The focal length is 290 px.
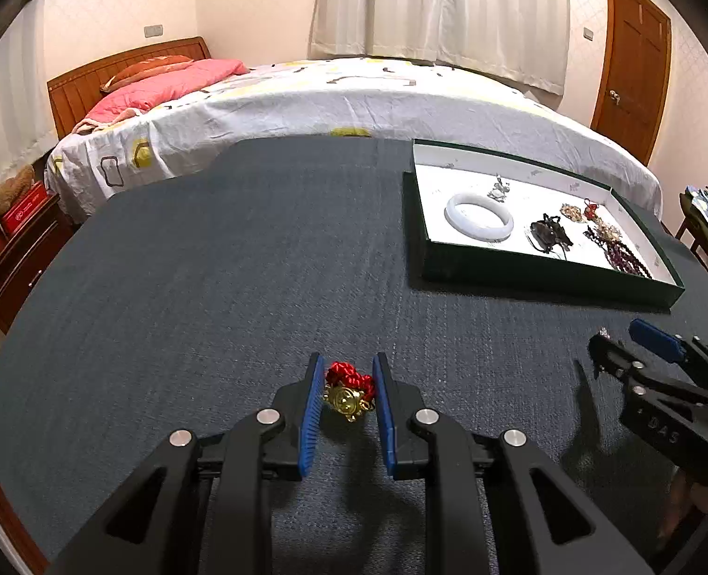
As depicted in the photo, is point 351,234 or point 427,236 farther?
point 351,234

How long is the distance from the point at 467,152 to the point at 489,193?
6.7 centimetres

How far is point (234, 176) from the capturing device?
32.0cm

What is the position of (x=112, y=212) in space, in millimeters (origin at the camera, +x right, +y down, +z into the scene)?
(-342, -108, 291)

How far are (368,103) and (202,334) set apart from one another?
498mm

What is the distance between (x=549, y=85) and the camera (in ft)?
3.966

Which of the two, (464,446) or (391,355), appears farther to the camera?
(391,355)

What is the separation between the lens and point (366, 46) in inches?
52.02

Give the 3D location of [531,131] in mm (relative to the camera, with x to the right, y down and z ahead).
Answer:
(351, -308, 427)

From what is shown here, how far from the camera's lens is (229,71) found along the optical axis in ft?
3.428

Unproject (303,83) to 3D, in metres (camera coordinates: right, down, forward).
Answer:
(-0.118, -0.482, 0.549)

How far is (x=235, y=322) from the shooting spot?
176 mm

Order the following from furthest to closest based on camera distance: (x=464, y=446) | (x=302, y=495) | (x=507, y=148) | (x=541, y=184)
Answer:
(x=507, y=148), (x=541, y=184), (x=302, y=495), (x=464, y=446)

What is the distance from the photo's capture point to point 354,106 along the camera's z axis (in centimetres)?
47.2

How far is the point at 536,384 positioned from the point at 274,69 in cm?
163.9

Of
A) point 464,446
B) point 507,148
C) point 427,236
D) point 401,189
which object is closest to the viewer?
point 464,446

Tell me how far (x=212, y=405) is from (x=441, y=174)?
1.071 ft

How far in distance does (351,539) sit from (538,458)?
9.4cm

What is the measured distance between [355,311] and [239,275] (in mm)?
93

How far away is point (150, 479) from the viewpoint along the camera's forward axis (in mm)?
46

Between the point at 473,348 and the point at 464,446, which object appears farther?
the point at 473,348

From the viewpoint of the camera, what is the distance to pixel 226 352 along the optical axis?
0.525 feet

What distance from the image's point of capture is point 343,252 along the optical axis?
0.220 metres
